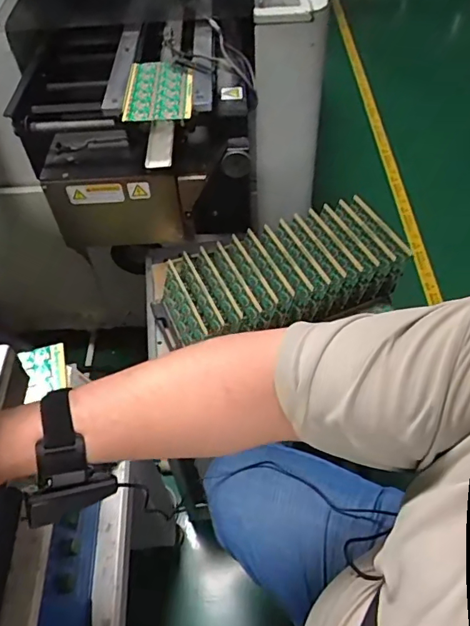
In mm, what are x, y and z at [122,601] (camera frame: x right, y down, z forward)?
(-144, 370, 633)

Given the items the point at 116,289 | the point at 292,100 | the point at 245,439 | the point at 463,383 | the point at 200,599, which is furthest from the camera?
the point at 116,289

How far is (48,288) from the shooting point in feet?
4.48

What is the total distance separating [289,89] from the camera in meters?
0.97

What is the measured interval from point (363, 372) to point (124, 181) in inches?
26.40

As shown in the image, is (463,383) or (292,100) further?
(292,100)

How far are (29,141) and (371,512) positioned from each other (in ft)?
2.64

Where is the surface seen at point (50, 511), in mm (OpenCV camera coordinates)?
(-147, 158, 392)

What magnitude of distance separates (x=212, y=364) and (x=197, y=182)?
1.896ft

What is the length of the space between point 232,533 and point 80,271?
84.4 centimetres

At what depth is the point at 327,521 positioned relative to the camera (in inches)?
25.77

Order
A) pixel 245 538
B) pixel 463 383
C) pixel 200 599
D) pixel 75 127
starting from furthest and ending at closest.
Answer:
pixel 200 599, pixel 75 127, pixel 245 538, pixel 463 383

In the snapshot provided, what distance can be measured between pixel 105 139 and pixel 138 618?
1049mm

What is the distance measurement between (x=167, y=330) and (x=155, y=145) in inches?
12.70

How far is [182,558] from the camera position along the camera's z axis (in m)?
1.24

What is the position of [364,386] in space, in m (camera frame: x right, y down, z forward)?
(0.095, 0.054, 0.364)

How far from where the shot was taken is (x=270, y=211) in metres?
1.33

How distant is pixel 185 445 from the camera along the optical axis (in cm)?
40.9

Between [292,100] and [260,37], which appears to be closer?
[260,37]

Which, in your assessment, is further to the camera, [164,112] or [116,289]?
[116,289]

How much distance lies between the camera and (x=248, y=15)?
0.86 metres

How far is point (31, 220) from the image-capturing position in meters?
1.16

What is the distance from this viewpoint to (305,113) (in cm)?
109.8
